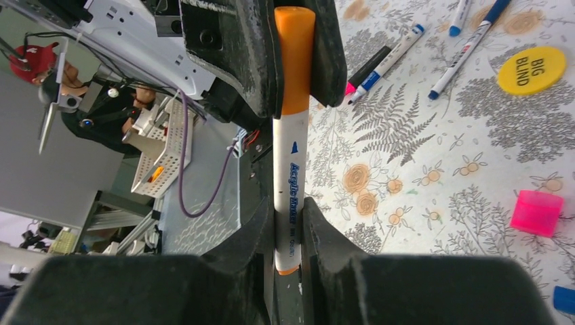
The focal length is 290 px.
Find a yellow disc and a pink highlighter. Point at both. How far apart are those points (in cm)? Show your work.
Yellow disc: pixel (533, 69), depth ≈ 26.8 cm
Pink highlighter: pixel (538, 206), depth ≈ 21.7 cm
Offset across the image ≈ 12.6 cm
Depth offset = 26.8 − 21.7 = 5.1 cm
Straight-line distance = √(offset across the image² + depth offset²) = √(12.6² + 5.1²) = 13.6 cm
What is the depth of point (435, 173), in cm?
30.2
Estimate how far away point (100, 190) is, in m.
2.196
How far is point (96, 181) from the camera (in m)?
2.201
